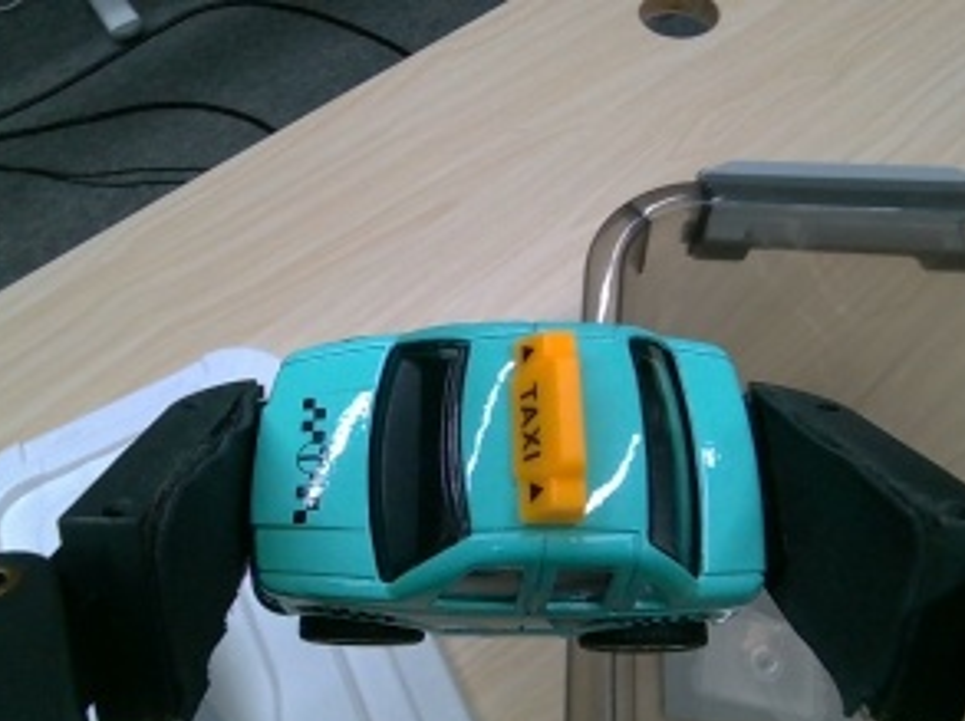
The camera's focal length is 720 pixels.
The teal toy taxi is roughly thirty-seven millimetres across.
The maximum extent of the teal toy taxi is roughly sixty-two millimetres.
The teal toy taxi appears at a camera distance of eighty-one millimetres.
